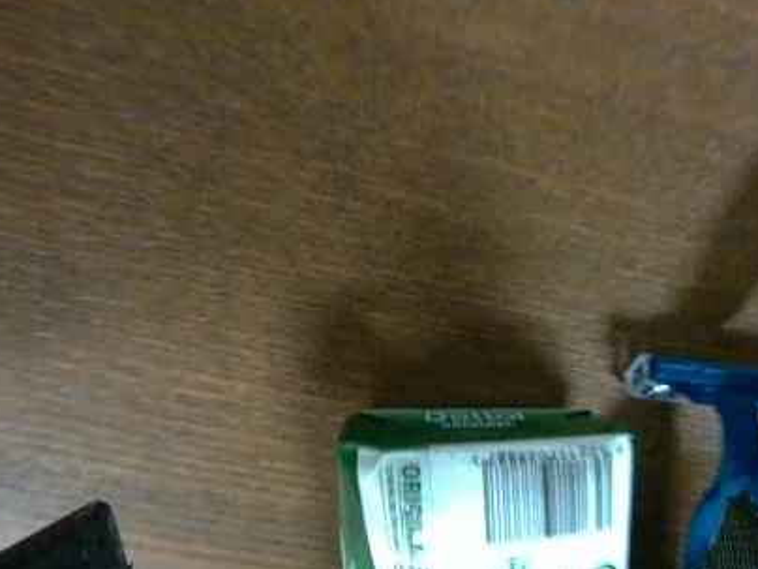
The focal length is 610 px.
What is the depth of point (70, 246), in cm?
13.1
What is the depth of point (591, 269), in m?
0.140
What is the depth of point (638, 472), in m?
0.144
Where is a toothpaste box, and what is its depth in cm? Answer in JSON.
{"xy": [485, 489], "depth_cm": 10.9}
